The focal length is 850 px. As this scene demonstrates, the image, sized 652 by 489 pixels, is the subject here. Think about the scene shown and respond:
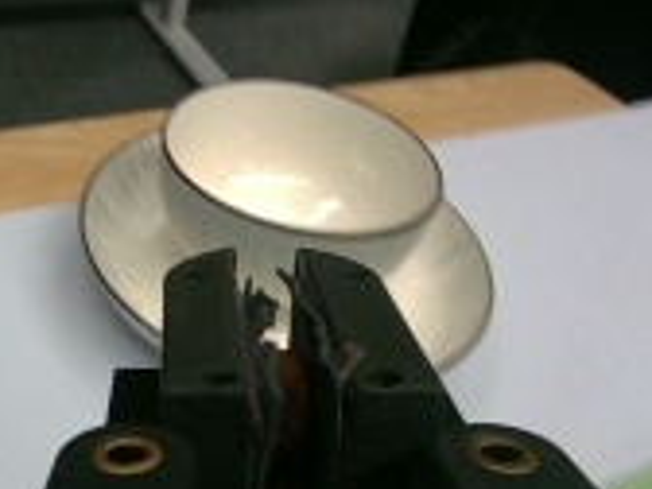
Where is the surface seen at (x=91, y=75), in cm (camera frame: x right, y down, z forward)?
(-50.1, -36.1, 176.3)

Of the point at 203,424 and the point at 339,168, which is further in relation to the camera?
the point at 339,168

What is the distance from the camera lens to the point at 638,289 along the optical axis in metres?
0.467

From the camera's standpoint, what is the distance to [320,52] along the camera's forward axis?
2116 millimetres

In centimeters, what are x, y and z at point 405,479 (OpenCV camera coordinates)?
(0.8, 2.3, 8.3)

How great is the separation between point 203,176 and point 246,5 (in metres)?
1.964

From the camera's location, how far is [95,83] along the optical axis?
173.8cm

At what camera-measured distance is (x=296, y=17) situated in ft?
7.379

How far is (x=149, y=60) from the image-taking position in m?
1.876

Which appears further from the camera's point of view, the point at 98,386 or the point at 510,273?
the point at 510,273

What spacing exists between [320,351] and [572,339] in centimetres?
35.0

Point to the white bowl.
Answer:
[300,180]

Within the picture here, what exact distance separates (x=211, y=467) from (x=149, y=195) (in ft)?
1.030

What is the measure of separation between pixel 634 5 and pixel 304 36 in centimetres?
100.3

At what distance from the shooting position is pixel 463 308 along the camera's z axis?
368 millimetres

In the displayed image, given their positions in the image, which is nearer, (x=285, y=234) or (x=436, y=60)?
(x=285, y=234)

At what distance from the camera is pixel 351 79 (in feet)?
6.684

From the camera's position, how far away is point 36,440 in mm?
288
